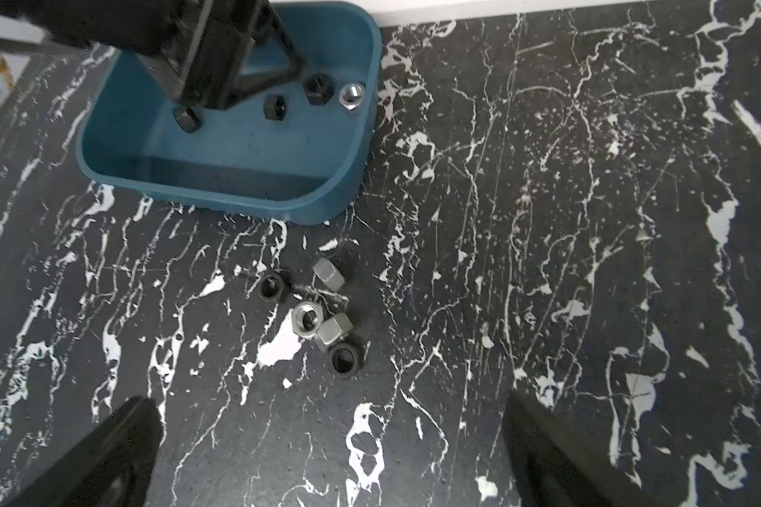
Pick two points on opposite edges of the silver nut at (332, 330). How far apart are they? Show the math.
Actual size ~ 2.6 cm
Edges: (316, 342), (349, 319)
Size in pixels = sqrt((349 - 316)**2 + (342 - 319)**2) = 40 px
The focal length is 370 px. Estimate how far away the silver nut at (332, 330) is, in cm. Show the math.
Depth = focal length * actual size / size in pixels = 370 * 2.6 / 40 = 24.1 cm
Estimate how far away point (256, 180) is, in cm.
32.1
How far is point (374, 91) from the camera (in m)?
0.250
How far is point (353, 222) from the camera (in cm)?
28.6
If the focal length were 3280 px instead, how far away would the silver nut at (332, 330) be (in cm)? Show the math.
Depth = focal length * actual size / size in pixels = 3280 * 2.6 / 40 = 213.2 cm
